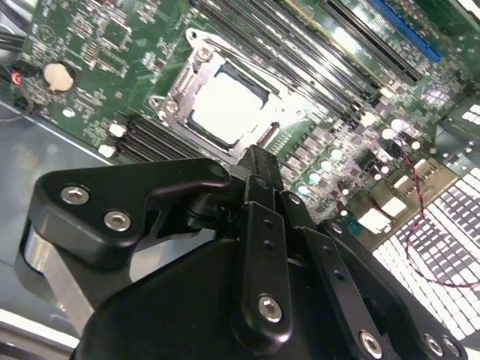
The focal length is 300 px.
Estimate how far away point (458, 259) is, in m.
0.189
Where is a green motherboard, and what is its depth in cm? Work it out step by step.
Pixel: (343, 86)
Endpoints: (40, 110), (451, 110)
Apparent span = 451 - 40 = 411 px
Real span: about 32.5 cm
Depth = focal length * real span / apparent span = 300 * 32.5 / 411 = 23.7 cm
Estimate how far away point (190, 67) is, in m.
0.212
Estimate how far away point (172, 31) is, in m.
0.206
